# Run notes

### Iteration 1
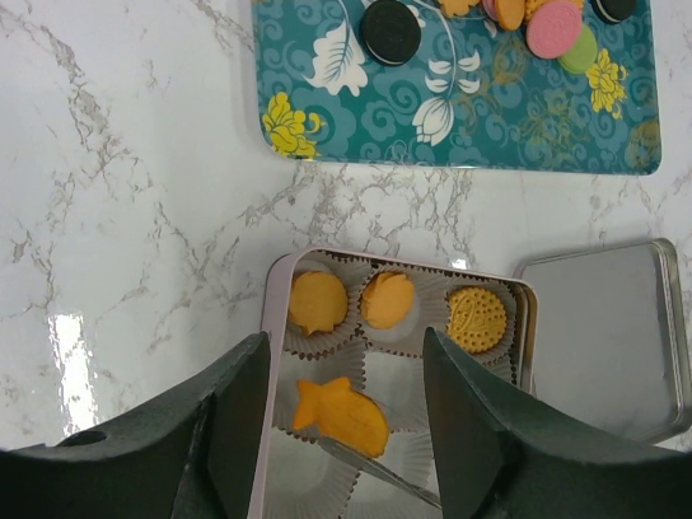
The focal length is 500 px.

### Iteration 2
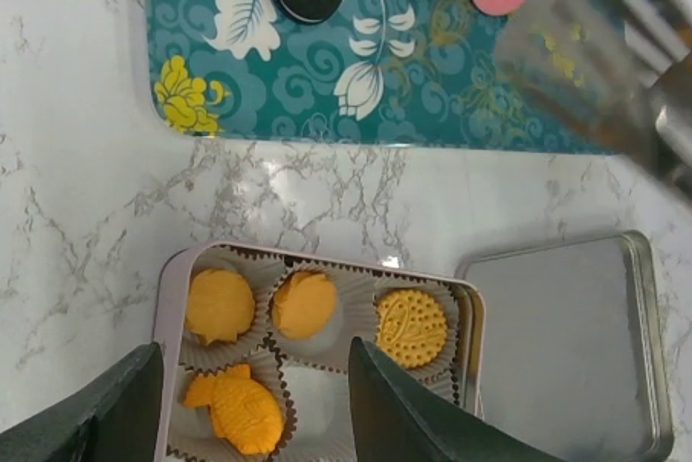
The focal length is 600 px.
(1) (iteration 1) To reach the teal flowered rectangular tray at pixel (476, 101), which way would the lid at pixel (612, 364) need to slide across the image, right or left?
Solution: left
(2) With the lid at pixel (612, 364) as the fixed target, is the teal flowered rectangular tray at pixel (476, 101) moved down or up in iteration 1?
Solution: down
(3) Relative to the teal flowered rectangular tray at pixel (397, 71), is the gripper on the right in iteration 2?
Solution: no
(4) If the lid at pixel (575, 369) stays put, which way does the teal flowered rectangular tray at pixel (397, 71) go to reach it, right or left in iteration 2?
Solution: right
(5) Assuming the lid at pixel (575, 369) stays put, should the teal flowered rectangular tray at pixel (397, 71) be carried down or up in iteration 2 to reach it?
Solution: down
